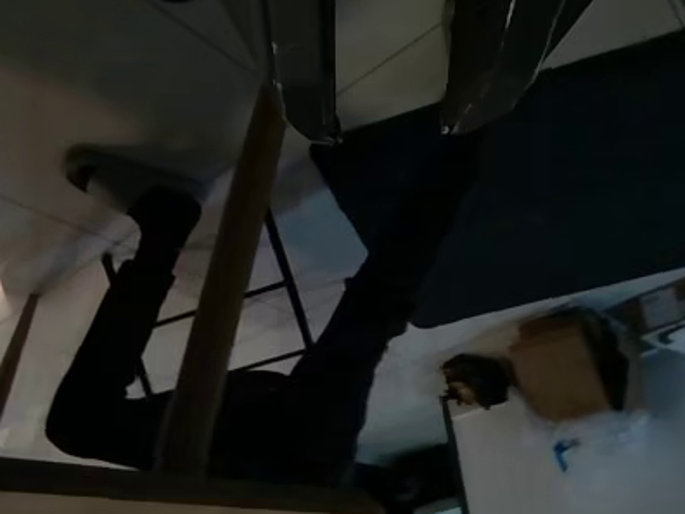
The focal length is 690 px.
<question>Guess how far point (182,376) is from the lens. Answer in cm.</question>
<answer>67.8 cm</answer>
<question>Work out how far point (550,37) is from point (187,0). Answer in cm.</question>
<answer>99.7 cm</answer>
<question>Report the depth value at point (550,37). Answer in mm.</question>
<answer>78 mm</answer>
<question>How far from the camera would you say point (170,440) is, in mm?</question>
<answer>647 mm</answer>
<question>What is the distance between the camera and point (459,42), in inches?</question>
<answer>3.8 in</answer>
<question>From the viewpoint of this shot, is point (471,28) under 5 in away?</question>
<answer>yes</answer>
